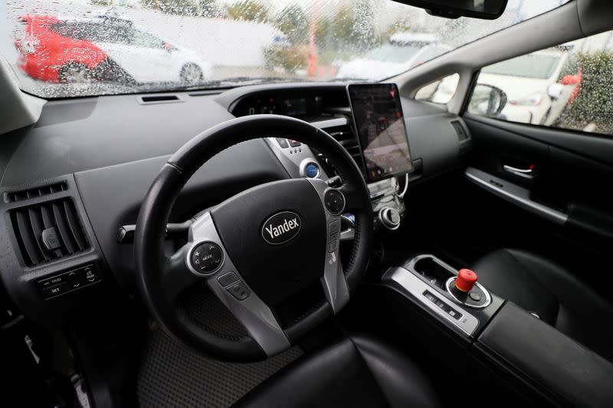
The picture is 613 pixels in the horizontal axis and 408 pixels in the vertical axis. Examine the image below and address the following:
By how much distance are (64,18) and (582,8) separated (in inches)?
81.6

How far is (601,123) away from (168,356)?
7.40 feet

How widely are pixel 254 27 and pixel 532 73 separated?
1.54m

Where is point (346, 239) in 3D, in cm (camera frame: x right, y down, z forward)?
(13, 12, 104)

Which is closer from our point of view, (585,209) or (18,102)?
(18,102)

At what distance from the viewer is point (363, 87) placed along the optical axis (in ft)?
4.42

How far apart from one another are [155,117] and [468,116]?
1954 millimetres

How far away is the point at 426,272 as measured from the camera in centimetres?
116

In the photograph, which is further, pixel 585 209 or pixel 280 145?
pixel 585 209

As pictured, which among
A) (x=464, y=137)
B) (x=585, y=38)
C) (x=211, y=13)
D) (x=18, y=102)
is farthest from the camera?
(x=464, y=137)

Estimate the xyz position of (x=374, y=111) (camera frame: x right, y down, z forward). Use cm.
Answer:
(29, -39, 137)

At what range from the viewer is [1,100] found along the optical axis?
2.71 feet

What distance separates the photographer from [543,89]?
1834mm

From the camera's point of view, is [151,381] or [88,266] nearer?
[88,266]

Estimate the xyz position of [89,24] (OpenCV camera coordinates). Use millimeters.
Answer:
(-716, -594, 1063)

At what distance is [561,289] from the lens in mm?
1347

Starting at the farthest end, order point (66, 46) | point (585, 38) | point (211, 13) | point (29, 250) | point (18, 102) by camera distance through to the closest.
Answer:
1. point (585, 38)
2. point (211, 13)
3. point (66, 46)
4. point (18, 102)
5. point (29, 250)

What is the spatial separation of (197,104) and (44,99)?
1.65ft

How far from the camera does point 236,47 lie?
4.63 ft

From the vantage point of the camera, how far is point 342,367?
34.3 inches

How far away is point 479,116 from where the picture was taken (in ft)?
6.95

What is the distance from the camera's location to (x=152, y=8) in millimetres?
1118

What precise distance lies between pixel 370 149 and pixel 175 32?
2.87ft
